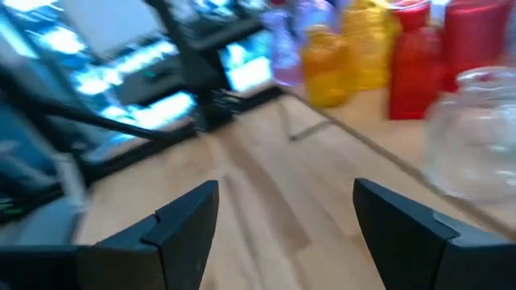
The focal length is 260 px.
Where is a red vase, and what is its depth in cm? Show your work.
Location: (414, 84)
Opposite edges: (392, 58), (439, 61)
Span in pixels = √((439 - 392)² + (61 - 58)²) = 47 px
Actual span ≈ 4.2 cm
Distance = focal length × actual span / span in pixels = 260 × 4.2 / 47 = 23.2 cm
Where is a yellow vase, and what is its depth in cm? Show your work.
Location: (325, 52)
Opposite edges: (320, 25), (331, 106)
Span in pixels = √((331 - 320)² + (106 - 25)²) = 82 px
Actual span ≈ 9.8 cm
Distance = focal length × actual span / span in pixels = 260 × 9.8 / 82 = 31.1 cm
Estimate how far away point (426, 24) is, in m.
0.232
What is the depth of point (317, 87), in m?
0.326
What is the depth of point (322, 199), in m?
0.415
